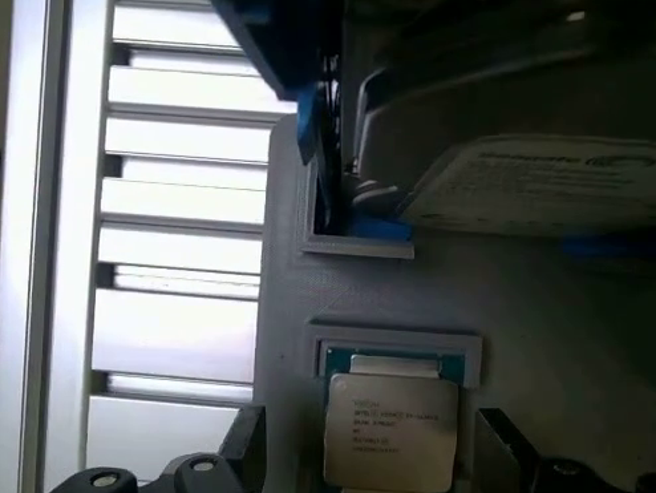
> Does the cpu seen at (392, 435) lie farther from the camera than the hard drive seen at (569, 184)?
yes
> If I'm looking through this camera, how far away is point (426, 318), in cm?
roughly 17.5 centimetres
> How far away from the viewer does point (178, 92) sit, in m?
roughly 0.187 metres
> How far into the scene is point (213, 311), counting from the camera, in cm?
roughly 18.5 centimetres
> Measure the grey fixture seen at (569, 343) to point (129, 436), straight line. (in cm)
roughly 15.8 centimetres
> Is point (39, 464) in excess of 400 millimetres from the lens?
no
